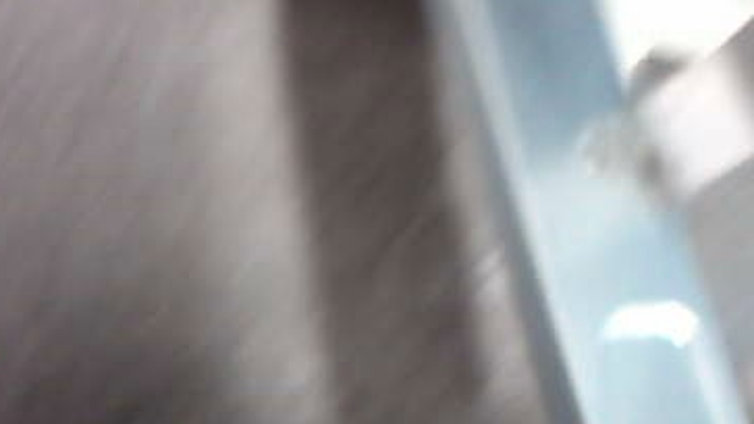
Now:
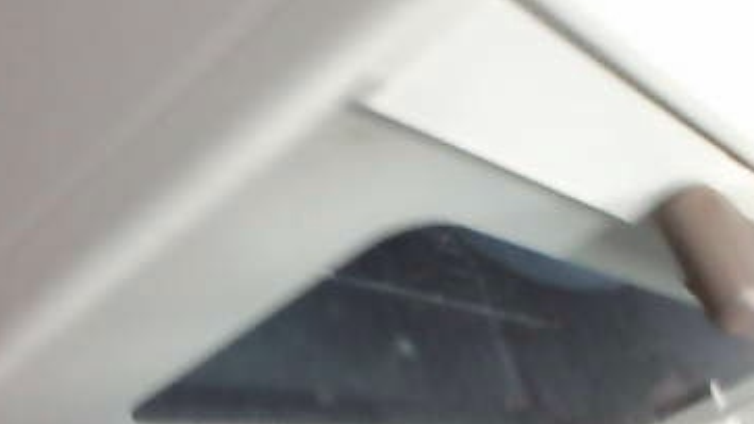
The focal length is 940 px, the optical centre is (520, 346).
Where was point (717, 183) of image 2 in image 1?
out of view
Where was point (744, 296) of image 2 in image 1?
out of view
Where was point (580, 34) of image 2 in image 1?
out of view
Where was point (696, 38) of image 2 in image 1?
out of view
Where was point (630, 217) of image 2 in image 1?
out of view
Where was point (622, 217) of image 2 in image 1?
out of view
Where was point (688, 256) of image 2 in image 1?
out of view
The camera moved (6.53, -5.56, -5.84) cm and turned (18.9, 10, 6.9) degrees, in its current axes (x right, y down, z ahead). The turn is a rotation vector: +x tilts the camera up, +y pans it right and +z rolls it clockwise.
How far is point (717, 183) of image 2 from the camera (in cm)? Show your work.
Match in image 1: out of view, so can't triangulate
Depth: about 17.8 cm
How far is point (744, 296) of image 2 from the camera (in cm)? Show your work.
Match in image 1: out of view, so can't triangulate
Depth: about 16.9 cm
